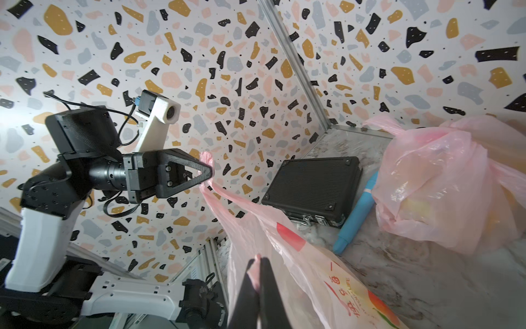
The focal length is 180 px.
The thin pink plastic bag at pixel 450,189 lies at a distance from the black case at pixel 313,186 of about thirty-two centimetres.
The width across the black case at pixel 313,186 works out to twenty-nine centimetres.
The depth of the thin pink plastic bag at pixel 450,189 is twenty-nine centimetres.
